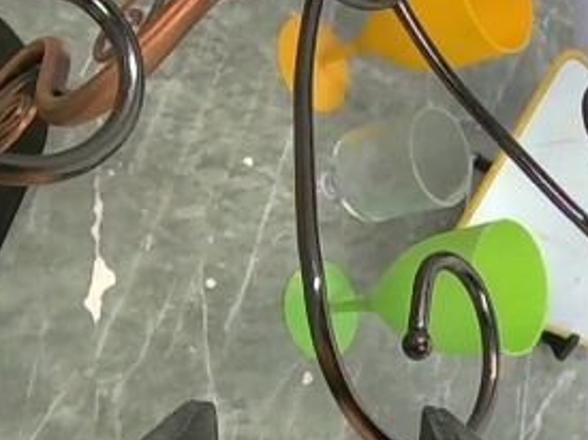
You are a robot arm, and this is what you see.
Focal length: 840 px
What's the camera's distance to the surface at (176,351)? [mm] 526 mm
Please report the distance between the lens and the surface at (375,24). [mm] 579 mm
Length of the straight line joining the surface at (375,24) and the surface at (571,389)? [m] 0.477 m
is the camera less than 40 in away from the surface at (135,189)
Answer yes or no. yes
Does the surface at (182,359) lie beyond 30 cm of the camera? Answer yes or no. yes
